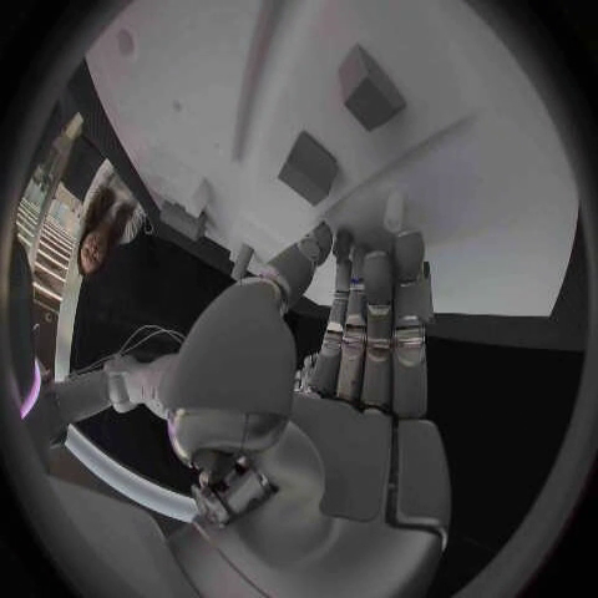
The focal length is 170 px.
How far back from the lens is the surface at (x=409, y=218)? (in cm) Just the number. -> 8.6
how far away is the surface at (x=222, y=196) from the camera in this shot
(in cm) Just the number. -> 14.1
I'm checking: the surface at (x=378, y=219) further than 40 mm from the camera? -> Yes
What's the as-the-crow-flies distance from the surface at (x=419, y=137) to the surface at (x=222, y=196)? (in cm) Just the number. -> 15.8
